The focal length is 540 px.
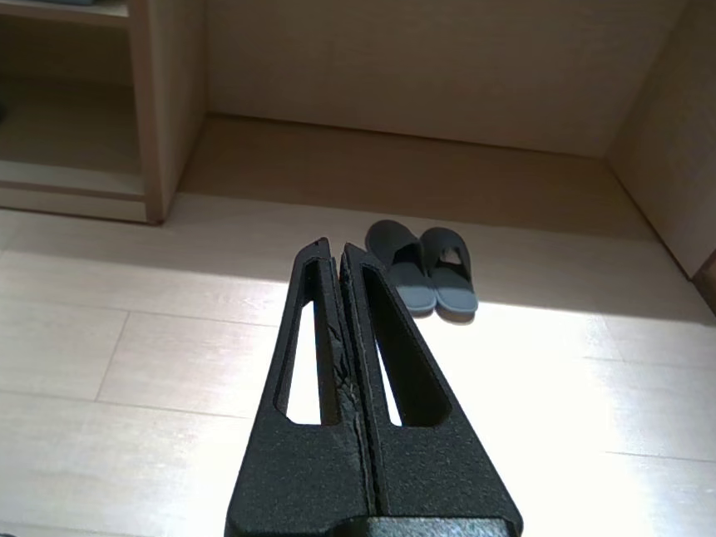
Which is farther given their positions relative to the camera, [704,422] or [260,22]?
[260,22]

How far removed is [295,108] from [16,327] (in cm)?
94.6

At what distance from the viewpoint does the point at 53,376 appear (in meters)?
0.80

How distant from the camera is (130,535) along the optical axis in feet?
2.15

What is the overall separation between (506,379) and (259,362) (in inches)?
17.06

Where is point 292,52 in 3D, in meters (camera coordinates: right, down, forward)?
(-0.177, -0.568, 1.403)

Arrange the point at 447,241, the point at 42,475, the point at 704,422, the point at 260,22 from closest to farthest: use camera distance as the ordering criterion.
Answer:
1. the point at 42,475
2. the point at 704,422
3. the point at 447,241
4. the point at 260,22

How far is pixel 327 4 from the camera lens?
4.370 feet

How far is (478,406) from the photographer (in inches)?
36.16

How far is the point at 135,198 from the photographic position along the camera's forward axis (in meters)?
1.06

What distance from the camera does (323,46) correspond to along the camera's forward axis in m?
1.40

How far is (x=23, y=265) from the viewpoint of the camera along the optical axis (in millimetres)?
959

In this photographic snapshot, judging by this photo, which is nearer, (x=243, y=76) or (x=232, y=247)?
(x=232, y=247)

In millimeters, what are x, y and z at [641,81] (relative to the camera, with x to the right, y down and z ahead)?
(734, -490, 1492)

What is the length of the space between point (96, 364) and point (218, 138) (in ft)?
2.51

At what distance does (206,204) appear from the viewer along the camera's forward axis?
1.19 m

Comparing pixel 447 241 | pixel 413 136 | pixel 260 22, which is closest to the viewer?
pixel 447 241

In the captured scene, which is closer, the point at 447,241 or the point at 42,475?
the point at 42,475

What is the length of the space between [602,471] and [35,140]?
1295 mm

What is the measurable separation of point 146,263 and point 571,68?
1.18 m

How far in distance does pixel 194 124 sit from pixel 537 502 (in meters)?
1.10

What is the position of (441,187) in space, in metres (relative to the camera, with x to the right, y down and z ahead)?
(0.205, -0.206, 1.398)

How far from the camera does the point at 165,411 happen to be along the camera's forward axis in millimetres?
796
